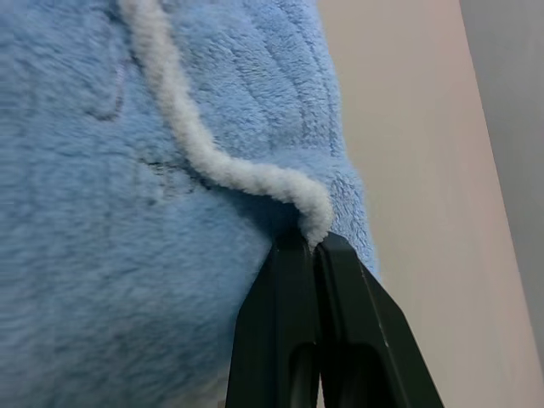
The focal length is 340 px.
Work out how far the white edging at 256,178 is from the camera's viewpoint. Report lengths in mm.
79 millimeters

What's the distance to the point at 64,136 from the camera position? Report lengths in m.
0.065 meters

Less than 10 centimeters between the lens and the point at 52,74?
yes

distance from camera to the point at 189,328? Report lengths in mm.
73 millimeters

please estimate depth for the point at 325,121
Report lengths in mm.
111 millimeters

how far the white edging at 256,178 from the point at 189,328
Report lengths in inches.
1.4 inches

